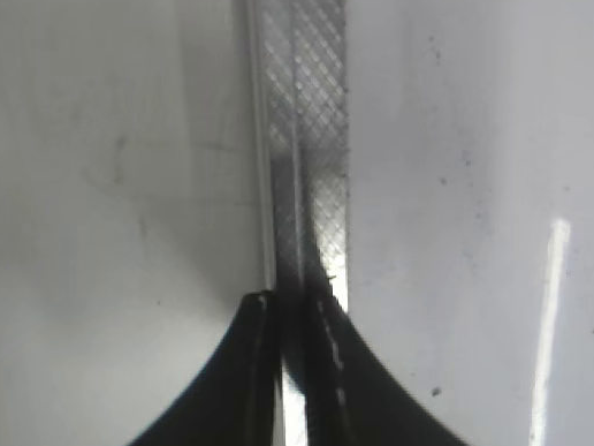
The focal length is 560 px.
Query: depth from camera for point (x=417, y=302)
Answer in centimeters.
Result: 12.8
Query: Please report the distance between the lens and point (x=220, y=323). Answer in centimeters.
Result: 12.7
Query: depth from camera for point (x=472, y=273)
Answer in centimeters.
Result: 13.0
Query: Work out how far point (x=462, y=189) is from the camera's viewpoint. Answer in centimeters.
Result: 12.1
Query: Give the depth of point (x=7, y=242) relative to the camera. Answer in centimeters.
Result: 11.0
